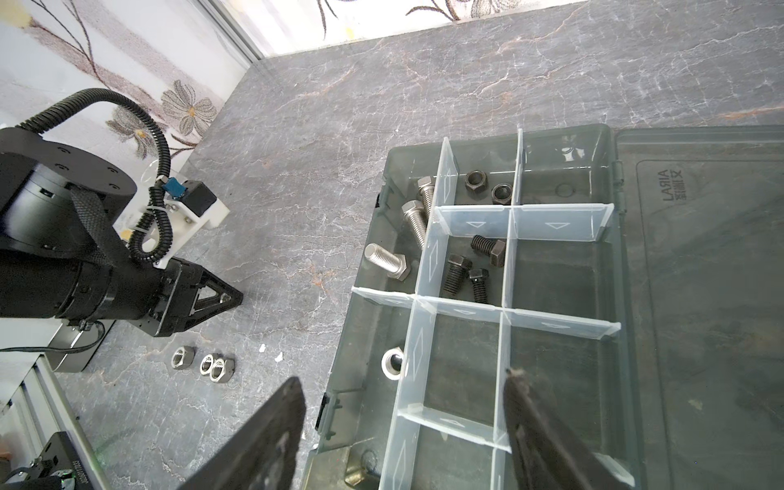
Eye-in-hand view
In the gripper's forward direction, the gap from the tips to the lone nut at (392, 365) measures 11.0 centimetres.
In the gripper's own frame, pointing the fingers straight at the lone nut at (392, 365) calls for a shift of 0.6 centimetres to the left and 11.7 centimetres down.
